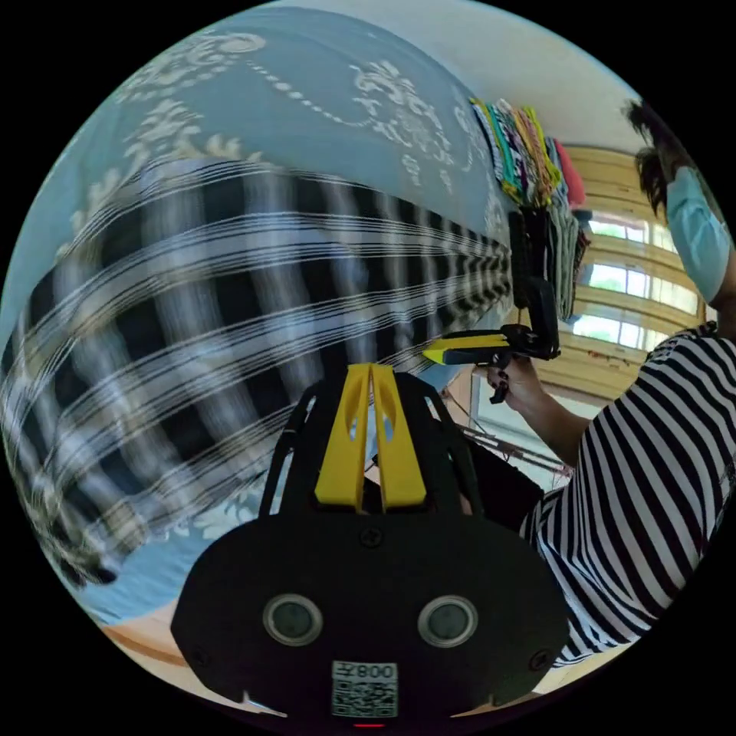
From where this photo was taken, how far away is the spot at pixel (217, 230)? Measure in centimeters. ~10.1 cm
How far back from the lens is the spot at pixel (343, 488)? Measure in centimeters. ~6.5 cm
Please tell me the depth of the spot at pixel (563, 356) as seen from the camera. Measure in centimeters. ~118.0 cm
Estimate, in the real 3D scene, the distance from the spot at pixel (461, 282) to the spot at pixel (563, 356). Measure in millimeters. ~1510 mm
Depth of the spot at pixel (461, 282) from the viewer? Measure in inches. ~13.0 in
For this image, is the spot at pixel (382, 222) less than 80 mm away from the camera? no
